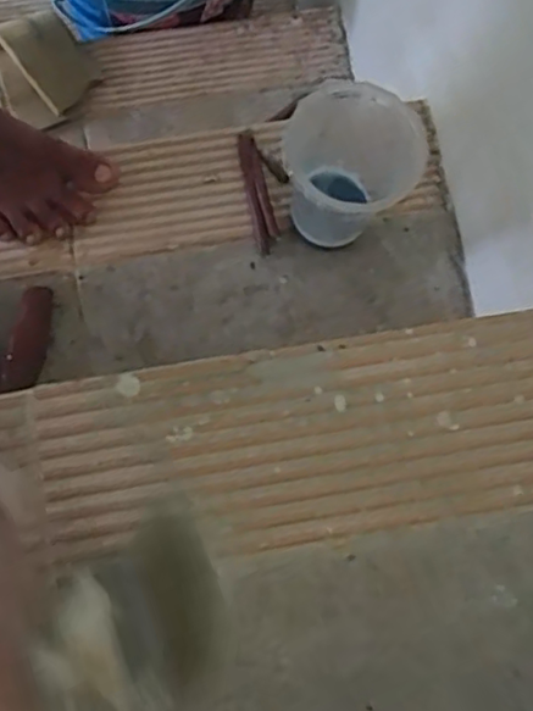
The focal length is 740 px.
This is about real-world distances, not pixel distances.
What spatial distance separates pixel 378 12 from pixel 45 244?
413 mm

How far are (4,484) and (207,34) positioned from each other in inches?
28.11

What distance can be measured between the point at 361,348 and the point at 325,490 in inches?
2.92

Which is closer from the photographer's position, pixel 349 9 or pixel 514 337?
pixel 514 337

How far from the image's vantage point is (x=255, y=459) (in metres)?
0.381

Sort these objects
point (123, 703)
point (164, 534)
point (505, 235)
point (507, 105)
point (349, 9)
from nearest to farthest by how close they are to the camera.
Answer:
point (123, 703) → point (164, 534) → point (507, 105) → point (505, 235) → point (349, 9)

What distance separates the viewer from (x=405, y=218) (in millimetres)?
625

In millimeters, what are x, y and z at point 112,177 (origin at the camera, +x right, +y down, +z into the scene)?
(-127, -148, 593)

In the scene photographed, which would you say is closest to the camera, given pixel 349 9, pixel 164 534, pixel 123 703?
pixel 123 703

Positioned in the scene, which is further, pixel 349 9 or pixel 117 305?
pixel 349 9

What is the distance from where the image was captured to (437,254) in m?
0.623

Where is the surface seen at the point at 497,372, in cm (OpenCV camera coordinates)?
(11.8, 0.7, 39.2)

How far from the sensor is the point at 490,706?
1.240 ft

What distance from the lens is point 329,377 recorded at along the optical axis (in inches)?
15.25

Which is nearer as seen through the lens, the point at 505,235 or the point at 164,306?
the point at 505,235

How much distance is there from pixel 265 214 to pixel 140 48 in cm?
37.6

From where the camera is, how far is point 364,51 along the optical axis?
2.621 ft

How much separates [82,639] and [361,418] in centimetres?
16.6

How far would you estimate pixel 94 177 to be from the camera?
1.932 ft

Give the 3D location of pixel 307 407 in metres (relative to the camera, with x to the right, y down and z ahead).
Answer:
(0.021, 0.026, 0.386)

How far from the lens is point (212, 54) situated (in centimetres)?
85.8

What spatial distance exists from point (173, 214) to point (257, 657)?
1.191 feet

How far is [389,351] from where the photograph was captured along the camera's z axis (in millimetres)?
391
